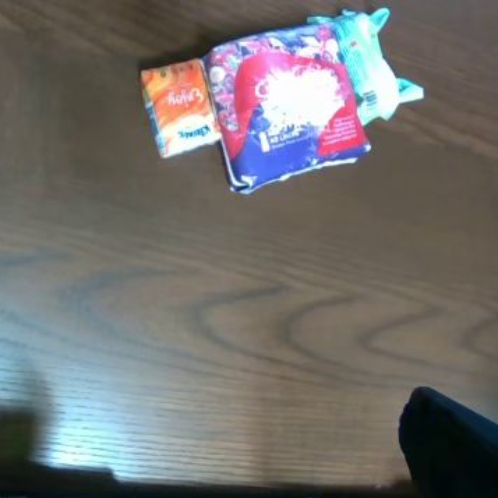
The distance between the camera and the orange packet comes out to 38.5 cm.
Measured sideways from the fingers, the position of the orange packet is 0.7 cm left.
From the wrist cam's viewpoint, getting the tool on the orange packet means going up.
